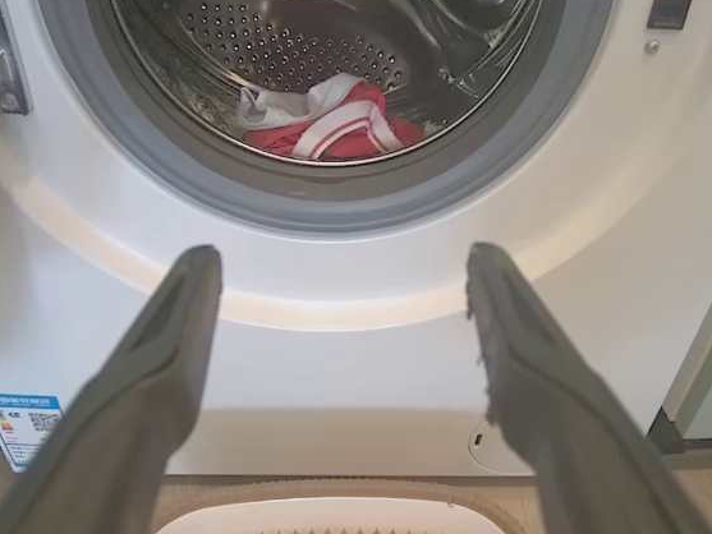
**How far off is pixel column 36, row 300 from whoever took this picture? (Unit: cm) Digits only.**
48.0

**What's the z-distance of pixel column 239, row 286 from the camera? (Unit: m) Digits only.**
0.495

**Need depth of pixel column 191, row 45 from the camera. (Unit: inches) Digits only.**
16.2

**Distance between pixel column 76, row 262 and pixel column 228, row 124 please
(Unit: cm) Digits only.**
14.8

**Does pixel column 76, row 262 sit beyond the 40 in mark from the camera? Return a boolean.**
False

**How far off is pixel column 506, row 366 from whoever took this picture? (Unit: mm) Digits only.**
83

